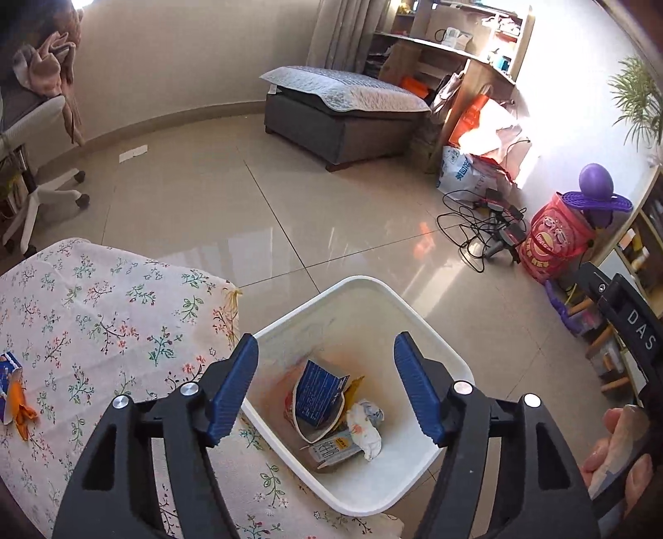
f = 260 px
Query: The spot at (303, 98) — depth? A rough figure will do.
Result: around 0.90 meters
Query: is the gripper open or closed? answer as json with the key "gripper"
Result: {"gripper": "open"}
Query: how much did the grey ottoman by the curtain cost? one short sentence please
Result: i can't tell its price from a photo.
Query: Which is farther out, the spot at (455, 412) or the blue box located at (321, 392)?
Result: the blue box located at (321, 392)
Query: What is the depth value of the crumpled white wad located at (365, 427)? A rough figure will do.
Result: around 0.36 meters
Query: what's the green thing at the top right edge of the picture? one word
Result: plant
